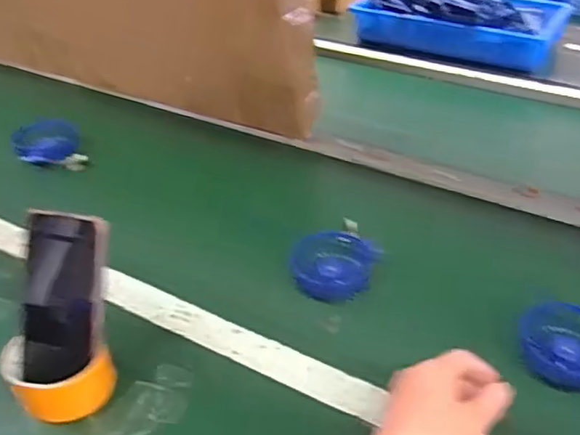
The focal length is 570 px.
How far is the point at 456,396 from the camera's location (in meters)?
0.43

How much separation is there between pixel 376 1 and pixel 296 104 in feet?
1.64

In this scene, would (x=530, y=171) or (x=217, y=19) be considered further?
(x=530, y=171)

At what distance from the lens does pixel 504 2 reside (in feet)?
3.85

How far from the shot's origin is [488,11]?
3.708 feet

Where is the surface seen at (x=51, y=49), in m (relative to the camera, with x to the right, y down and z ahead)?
(-0.440, -0.315, 1.090)

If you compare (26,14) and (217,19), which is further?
(26,14)

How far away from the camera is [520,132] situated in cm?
133.2

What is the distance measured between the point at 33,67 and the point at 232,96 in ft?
1.53

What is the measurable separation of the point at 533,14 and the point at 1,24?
1058mm

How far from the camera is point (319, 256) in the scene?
26.20 inches

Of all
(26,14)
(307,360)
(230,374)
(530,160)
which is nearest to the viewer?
(307,360)

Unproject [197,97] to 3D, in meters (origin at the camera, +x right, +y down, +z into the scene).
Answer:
(-0.154, -0.203, 0.972)

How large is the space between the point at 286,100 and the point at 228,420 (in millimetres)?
435

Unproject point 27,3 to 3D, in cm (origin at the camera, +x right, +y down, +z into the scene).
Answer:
(-45.8, -37.9, 103.2)

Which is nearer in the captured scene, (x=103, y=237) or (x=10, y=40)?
(x=103, y=237)

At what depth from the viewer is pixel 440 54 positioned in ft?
3.77

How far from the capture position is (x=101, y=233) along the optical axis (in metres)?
0.52

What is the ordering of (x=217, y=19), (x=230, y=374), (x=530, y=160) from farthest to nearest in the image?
1. (x=530, y=160)
2. (x=217, y=19)
3. (x=230, y=374)

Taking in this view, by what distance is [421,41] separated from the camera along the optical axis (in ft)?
3.77

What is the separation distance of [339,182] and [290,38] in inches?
11.31

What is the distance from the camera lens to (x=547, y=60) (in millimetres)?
1173

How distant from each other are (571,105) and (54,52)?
3.492 ft
